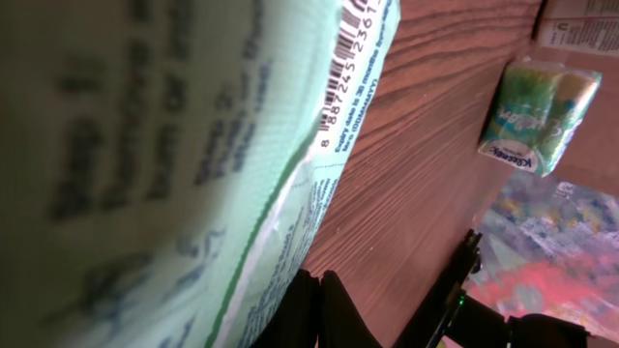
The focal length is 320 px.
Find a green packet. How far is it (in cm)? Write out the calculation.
Location: (546, 91)
Edge pixels: (522, 168), (556, 64)
Apparent size = √((556 - 522)² + (168 - 64)²) = 109 px
Physical size ≈ 7.4 cm
Distance from the camera = focal length · physical size / apparent size = 320 · 7.4 / 109 = 21.7 cm
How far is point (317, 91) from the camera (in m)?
0.065
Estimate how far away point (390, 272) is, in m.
0.195
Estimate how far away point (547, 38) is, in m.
0.233
